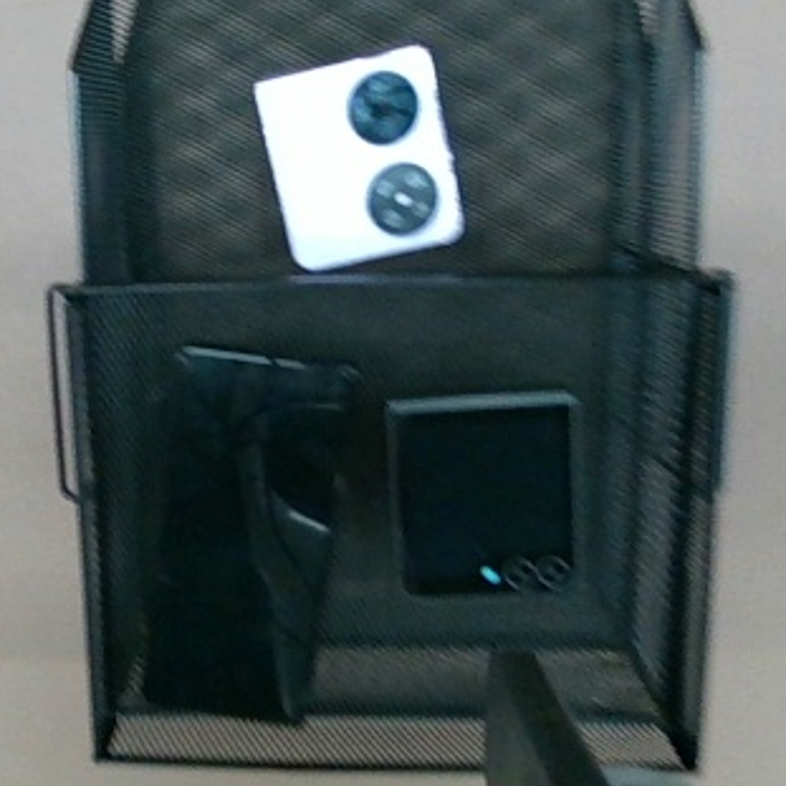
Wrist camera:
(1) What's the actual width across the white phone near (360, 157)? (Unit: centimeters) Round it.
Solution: 8 centimeters
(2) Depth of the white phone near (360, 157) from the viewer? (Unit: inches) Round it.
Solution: 17 inches
